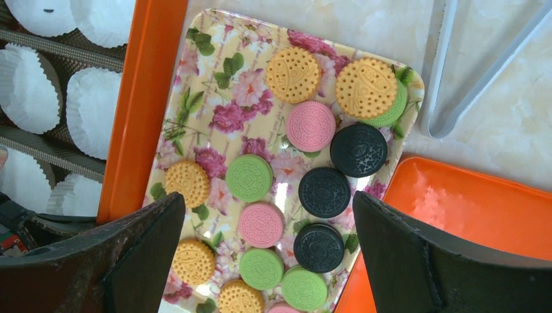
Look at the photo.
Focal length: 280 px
Starting a slow downward pan at the top of the picture, which would a viewer see before the other: the orange cookie at (366, 81) or the green cookie at (250, 171)?
The orange cookie
Relative to the orange cookie at (366, 81), is steering to the left a move away from or toward it?
Away from
Taking the top-left corner as the origin, which would have the minimum y pixel coordinate, the green cookie at (250, 171) or the orange cookie at (366, 81)?
The orange cookie
From the camera's view, can you rule out the orange cookie at (366, 81) being to the right of the green cookie at (250, 171)?
No
